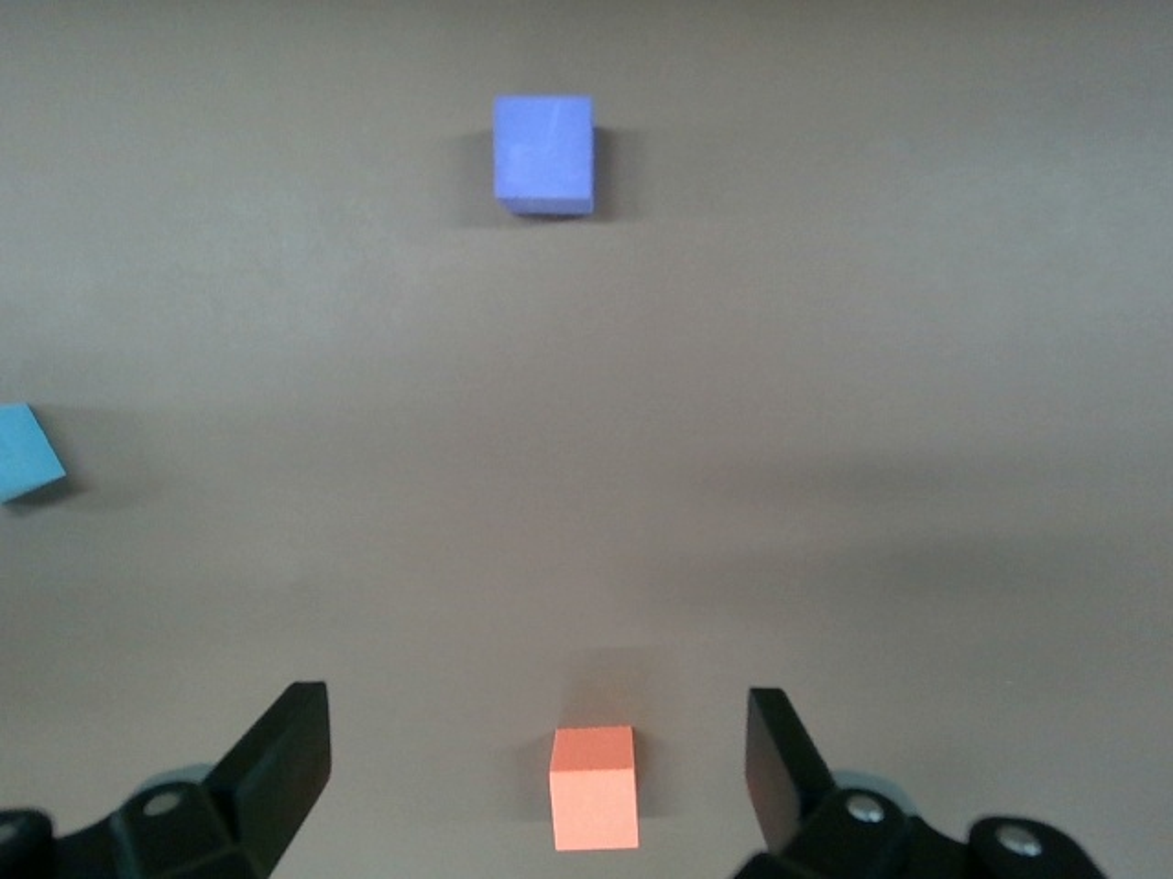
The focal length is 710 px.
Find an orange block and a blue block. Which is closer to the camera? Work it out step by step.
Orange block: at (592, 764), depth ≈ 51.2 cm
Blue block: at (543, 132), depth ≈ 43.1 cm
Compare the depths: 43.1 < 51.2
Answer: blue block
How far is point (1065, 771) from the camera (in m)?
0.556
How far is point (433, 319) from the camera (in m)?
0.513
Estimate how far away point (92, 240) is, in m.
0.509
